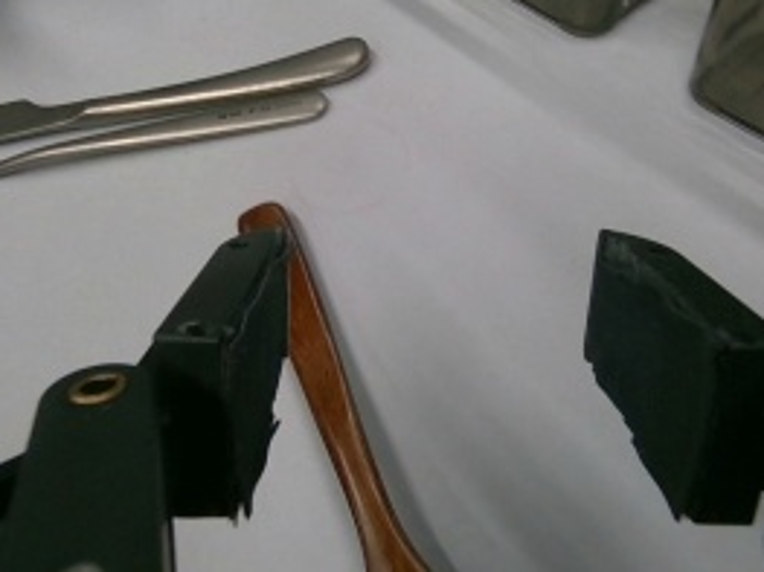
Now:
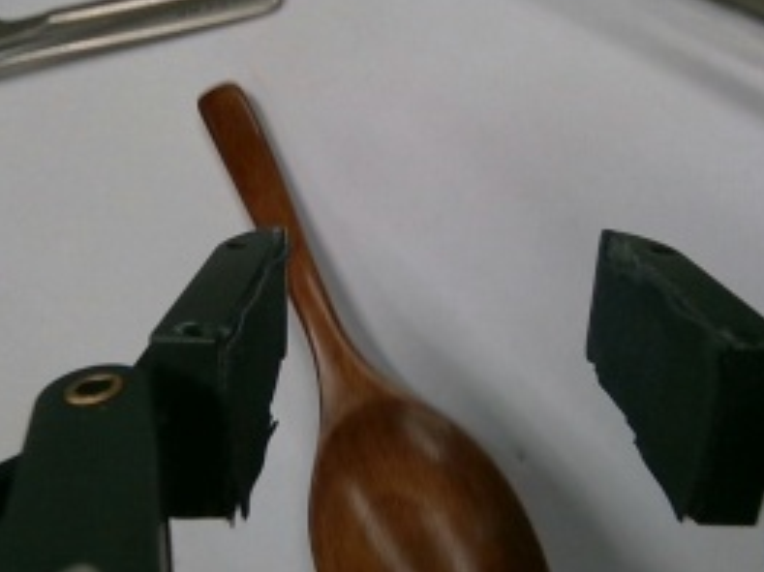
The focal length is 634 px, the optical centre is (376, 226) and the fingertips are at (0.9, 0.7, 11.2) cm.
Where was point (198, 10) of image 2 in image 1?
[240, 111]
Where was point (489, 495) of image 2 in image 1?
out of view
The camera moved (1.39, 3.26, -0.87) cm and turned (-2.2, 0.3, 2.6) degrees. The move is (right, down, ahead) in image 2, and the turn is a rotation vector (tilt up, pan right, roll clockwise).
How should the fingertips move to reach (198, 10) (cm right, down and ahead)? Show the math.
Same point in image 1: (240, 111)
Lens distortion: small
Without the rotation = (240, 111) rotated by (2.2, -0.3, -2.6) degrees = (230, 92)
Parallax in y = 92 − 10 = 82 px
Pixels from centre = 92 − 226 = -134 px
Depth = (focal length × move down − pixels from centre × move ahead) / parallax = (634 × 3.26 − (-134) × (-0.87)) / 82 = (2066.84 − 116.58) / 82 = 1950.26 / 82 = 23.8 cm
Right of the camera = (x − centre x) × depth / focal length = (198 − 376) × 23.8 / 634 = -6.7 cm
Down from the camera = (y − centre y) × depth / focal length = (10 − 226) × 23.8 / 634 = -8.1 cm
From the fingertips = (right, down, depth) − fingertips = (-6.7, -8.1, 23.8) − (0.9, 0.7, 11.2) = (-7.6, -8.8, 12.6) cm
Between the fingers? no
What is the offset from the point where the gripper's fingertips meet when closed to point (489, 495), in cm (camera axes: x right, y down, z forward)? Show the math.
Same point in image 1: out of view, so can't triangulate
Depth by eye ≈ 9.7 cm
Right of the camera = (x − centre x) × depth / focal length = (489 − 376) × 9.7 / 634 = 1.7 cm
Down from the camera = (y − centre y) × depth / focal length = (495 − 226) × 9.7 / 634 = 4.1 cm
From the fingertips = (right, down, depth) − fingertips = (1.7, 4.1, 9.7) − (0.9, 0.7, 11.2) = (0.8, 3.4, -1.5) cm
Between the fingers? no
